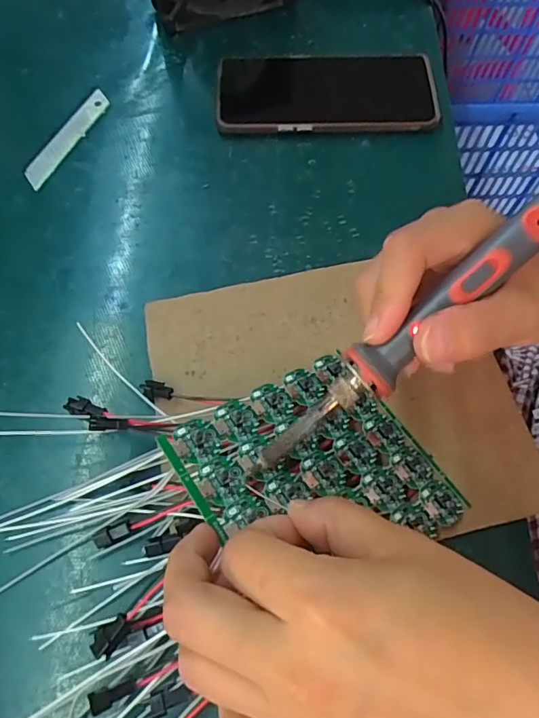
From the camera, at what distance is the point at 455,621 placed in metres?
0.139

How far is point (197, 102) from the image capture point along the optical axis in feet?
1.264

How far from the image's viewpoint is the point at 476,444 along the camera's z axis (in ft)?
0.872

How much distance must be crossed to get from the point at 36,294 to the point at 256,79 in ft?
0.965

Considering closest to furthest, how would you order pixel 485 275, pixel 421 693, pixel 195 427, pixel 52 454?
1. pixel 421 693
2. pixel 485 275
3. pixel 195 427
4. pixel 52 454

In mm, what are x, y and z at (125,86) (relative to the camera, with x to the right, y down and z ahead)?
(-115, -218, 392)

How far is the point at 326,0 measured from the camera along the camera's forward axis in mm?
430

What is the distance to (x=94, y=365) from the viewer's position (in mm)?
290

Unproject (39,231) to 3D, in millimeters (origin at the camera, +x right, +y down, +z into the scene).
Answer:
(-155, -86, 330)

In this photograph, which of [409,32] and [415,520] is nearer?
[415,520]

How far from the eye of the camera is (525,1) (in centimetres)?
105.8

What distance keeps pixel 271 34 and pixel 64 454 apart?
1.233 feet

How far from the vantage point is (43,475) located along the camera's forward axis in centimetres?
26.2

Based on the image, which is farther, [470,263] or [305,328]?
[305,328]

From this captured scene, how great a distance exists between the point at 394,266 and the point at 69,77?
337 millimetres

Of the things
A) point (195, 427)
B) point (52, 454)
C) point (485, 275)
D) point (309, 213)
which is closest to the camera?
point (485, 275)

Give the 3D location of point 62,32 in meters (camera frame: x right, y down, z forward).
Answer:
(-0.176, -0.278, 0.417)

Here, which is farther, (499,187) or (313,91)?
(499,187)

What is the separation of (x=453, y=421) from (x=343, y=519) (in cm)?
11.6

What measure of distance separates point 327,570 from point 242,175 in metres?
0.283

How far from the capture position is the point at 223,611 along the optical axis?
6.21 inches

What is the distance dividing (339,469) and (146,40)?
39.1 centimetres

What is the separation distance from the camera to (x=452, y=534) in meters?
0.245
